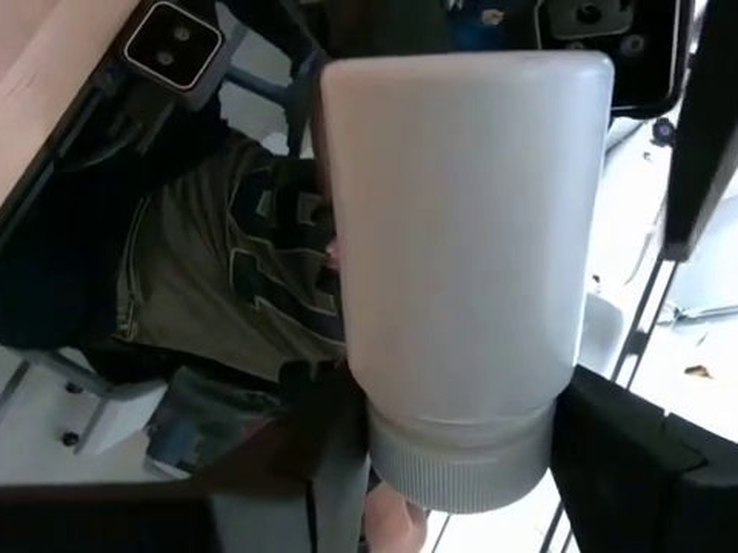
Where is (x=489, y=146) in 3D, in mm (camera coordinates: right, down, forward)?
(16, -17, 65)

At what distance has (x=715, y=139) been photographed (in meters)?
0.071

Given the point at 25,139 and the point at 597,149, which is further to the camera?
the point at 25,139

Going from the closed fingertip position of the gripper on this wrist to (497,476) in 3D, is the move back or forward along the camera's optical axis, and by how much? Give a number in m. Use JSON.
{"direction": "back", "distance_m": 0.024}

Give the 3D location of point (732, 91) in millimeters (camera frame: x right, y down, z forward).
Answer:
(54, -27, 69)

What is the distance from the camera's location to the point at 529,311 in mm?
75

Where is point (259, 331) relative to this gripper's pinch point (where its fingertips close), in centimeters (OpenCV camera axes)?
(-16.0, 5.2, 55.6)

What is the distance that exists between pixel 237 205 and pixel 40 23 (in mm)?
433

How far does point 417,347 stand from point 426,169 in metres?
0.028

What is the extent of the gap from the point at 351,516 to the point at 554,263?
52 mm

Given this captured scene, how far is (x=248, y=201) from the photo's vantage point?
680mm

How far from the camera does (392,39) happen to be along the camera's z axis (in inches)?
4.43

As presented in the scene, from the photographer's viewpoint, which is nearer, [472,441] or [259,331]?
[472,441]

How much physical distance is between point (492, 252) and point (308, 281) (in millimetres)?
598

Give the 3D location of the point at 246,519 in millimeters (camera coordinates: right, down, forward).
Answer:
(-10, 21, 43)

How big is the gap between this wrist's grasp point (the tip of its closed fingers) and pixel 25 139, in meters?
0.275

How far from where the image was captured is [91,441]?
65.2cm

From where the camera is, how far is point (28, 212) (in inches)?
11.78

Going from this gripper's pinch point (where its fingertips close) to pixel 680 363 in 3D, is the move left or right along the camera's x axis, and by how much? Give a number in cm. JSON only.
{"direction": "right", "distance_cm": 164.3}

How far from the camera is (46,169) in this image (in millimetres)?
295

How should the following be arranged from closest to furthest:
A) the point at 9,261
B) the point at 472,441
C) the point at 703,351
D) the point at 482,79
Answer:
the point at 482,79
the point at 472,441
the point at 9,261
the point at 703,351

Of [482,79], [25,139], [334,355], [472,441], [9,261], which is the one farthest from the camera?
[334,355]

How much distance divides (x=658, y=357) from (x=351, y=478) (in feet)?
9.691

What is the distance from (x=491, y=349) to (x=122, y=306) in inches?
26.12

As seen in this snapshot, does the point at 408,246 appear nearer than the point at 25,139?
Yes

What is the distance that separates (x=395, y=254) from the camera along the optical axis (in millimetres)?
75

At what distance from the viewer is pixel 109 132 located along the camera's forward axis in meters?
0.302
